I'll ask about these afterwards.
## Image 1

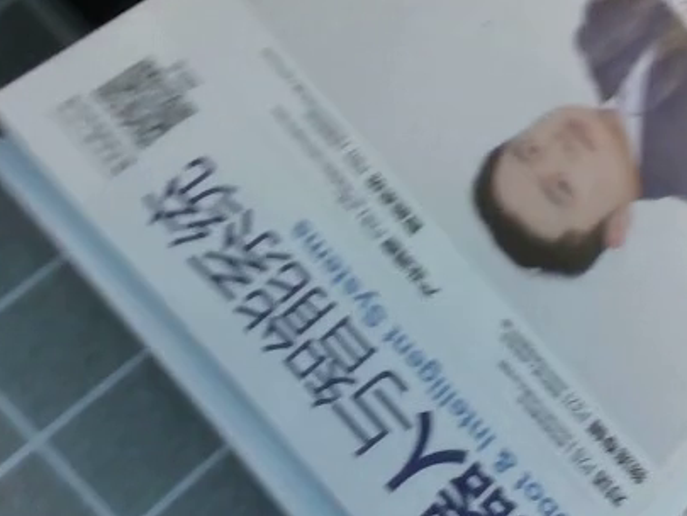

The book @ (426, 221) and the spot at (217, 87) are 75 millimetres apart.
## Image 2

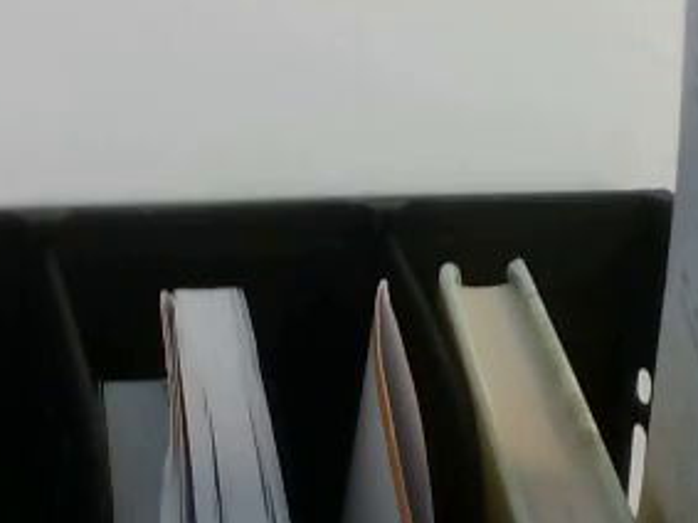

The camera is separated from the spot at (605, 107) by 374 millimetres.
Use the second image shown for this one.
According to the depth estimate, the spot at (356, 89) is 351 millimetres from the camera.
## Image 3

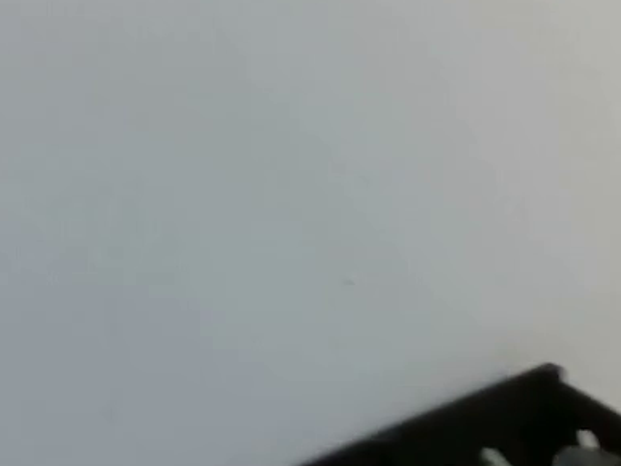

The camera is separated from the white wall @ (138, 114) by 316 millimetres.
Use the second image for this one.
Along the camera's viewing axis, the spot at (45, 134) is 333 millimetres out.
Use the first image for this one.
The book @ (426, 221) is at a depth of 315 millimetres.
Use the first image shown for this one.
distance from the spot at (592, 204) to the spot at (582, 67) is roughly 49 millimetres
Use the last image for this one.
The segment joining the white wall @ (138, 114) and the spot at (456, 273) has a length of 136 millimetres.
